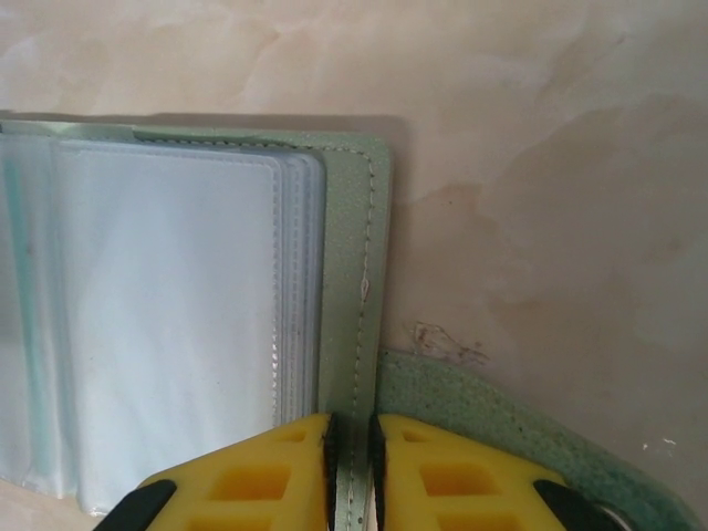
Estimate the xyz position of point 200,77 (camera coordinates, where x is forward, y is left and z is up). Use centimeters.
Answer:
(9.1, 3.2, 4.1)

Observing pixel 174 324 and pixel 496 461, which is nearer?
pixel 496 461

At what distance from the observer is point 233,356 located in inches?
3.76

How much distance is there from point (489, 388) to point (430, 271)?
2.5cm

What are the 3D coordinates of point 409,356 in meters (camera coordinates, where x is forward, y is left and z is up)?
(0.086, -0.011, -0.017)

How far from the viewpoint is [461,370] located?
84 mm

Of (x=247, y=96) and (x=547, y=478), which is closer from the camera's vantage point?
(x=547, y=478)

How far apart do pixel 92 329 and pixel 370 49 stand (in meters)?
0.091

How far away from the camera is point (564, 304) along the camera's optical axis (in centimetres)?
7.7

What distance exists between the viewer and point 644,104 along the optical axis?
6.7cm

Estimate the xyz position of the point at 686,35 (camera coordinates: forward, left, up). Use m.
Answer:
(0.064, -0.049, 0.035)

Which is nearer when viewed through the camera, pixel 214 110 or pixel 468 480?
pixel 468 480

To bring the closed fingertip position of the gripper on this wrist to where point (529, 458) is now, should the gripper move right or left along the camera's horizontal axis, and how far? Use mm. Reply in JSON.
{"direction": "right", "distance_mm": 32}

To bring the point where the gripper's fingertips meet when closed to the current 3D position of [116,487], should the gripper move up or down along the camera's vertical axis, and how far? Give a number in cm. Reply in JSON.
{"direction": "down", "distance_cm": 2.4}

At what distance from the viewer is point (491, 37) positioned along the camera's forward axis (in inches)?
2.85

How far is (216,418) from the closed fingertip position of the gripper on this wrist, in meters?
0.033

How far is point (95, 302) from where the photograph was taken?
10.5 centimetres

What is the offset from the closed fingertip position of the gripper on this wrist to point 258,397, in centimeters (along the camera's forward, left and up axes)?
(0.2, 2.2, 0.7)

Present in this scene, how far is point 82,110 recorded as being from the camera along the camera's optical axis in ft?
0.338

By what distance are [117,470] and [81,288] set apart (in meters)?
0.051

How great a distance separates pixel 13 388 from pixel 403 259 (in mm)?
116

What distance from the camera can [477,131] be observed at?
76 millimetres

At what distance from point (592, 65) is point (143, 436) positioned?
0.409 ft

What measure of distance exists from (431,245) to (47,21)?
104mm

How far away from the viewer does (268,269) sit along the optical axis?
0.292 ft
